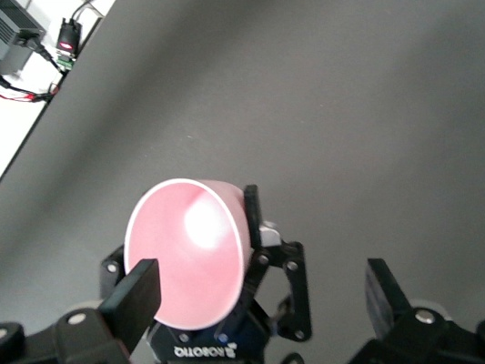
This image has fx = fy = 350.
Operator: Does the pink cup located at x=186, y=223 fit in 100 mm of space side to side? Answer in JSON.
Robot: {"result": true}
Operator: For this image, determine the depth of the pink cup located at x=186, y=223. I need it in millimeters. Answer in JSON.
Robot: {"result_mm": 242}
